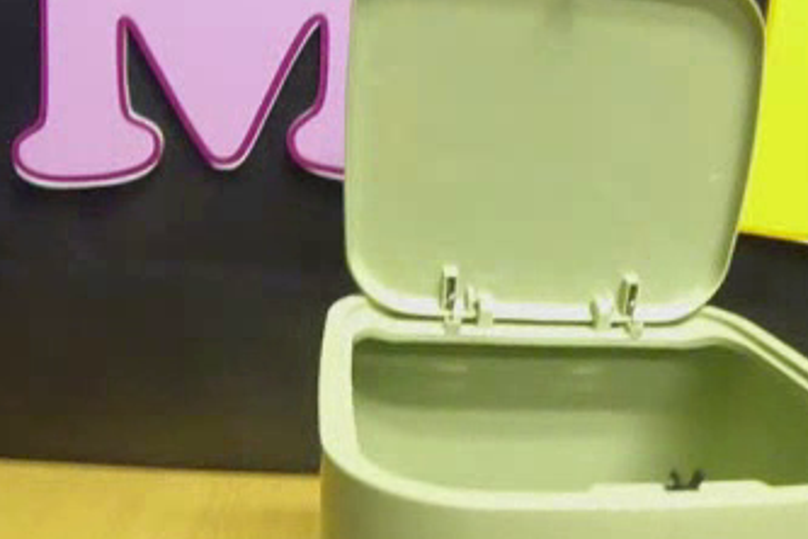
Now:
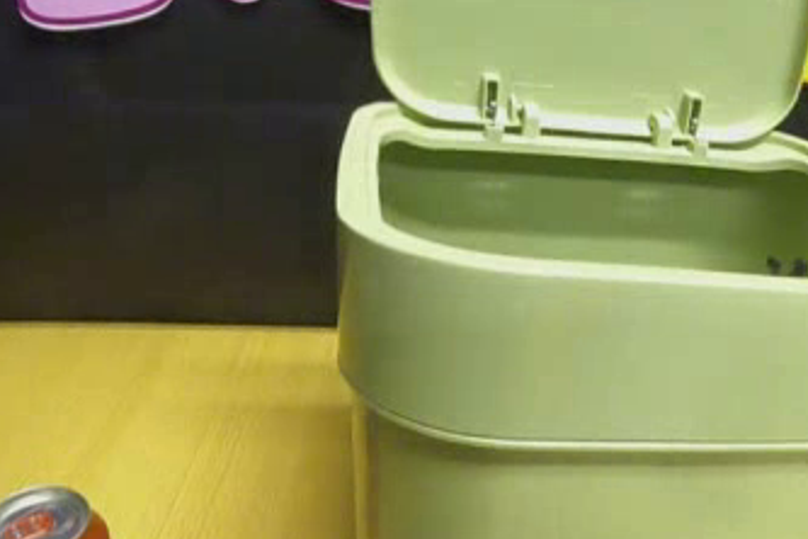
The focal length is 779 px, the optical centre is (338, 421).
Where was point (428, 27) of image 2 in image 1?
[395, 222]
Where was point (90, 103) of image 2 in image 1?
[77, 257]
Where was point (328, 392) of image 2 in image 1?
[301, 538]
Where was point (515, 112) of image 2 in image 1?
[471, 304]
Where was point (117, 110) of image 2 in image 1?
[102, 264]
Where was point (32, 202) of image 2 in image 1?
[19, 346]
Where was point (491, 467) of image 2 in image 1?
out of view
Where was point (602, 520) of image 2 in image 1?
out of view
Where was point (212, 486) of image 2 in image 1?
out of view
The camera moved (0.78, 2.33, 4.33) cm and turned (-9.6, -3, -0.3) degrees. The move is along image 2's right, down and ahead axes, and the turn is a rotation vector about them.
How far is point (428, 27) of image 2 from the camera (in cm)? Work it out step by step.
In image 1: (395, 222)
Lens distortion: too large to triangulate
Depth by eye ≈ 27.0 cm
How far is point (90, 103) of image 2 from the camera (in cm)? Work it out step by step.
In image 1: (77, 257)
Lens distortion: too large to triangulate
Depth by eye ≈ 51.2 cm
